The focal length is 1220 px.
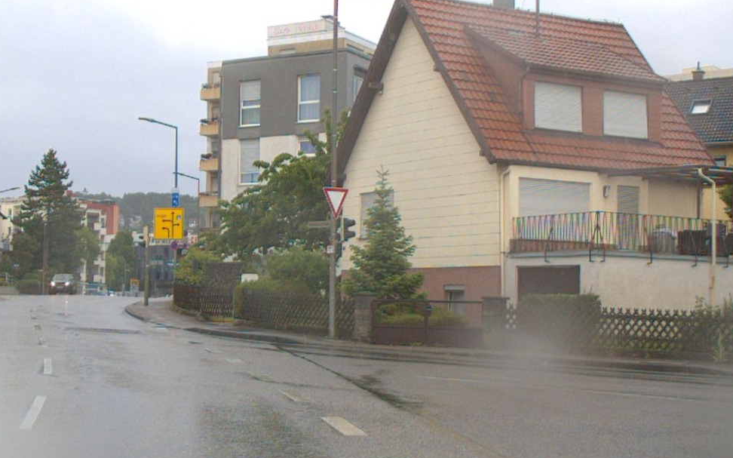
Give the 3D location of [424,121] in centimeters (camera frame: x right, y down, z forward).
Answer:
(159, -283, 3398)

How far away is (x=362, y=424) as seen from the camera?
1254cm

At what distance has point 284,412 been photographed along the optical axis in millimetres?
13395

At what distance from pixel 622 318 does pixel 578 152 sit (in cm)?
822

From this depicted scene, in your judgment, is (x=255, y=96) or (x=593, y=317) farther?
(x=255, y=96)

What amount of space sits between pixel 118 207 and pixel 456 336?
114ft

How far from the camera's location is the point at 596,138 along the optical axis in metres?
33.5

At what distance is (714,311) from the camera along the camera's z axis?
99.6 ft

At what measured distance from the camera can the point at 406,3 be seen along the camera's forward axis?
112 ft

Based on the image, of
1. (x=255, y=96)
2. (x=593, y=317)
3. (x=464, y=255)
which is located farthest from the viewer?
(x=255, y=96)

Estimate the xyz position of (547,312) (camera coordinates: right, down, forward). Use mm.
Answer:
(3853, 1716, 26586)

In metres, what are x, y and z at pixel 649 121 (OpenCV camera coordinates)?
(7.81, -2.84, 34.98)

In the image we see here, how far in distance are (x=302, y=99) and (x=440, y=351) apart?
121ft

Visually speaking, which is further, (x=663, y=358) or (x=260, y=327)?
(x=260, y=327)

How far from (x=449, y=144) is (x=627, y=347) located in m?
9.21

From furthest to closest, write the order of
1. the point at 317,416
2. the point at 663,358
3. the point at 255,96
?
the point at 255,96 → the point at 663,358 → the point at 317,416

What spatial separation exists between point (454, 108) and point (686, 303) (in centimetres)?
772

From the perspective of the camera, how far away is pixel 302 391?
16.1 m

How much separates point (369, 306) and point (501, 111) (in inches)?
264

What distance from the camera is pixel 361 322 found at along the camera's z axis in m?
29.3

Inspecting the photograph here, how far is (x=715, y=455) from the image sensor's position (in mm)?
11288

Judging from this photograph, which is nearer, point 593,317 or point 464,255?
point 593,317

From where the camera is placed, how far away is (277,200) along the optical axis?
4035 cm
